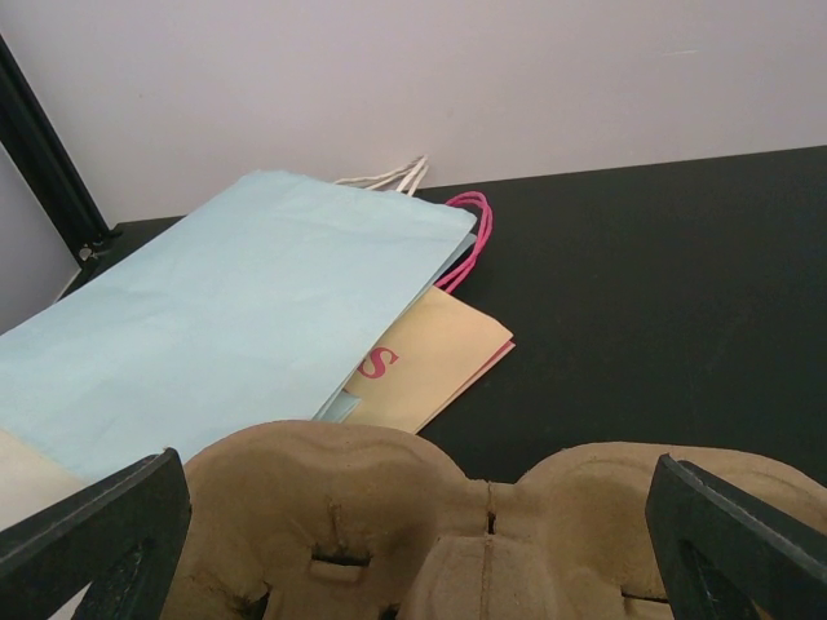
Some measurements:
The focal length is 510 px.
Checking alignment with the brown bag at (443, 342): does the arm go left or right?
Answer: Right.
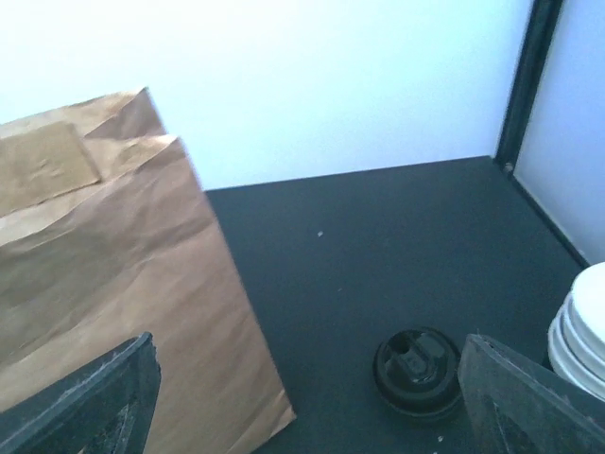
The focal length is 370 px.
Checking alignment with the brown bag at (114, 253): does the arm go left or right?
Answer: Left.
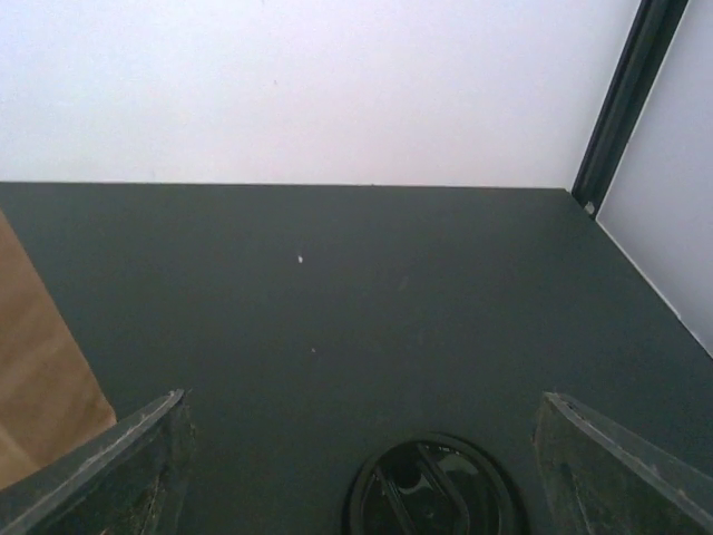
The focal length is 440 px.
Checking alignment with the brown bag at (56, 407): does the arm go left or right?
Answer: Left.
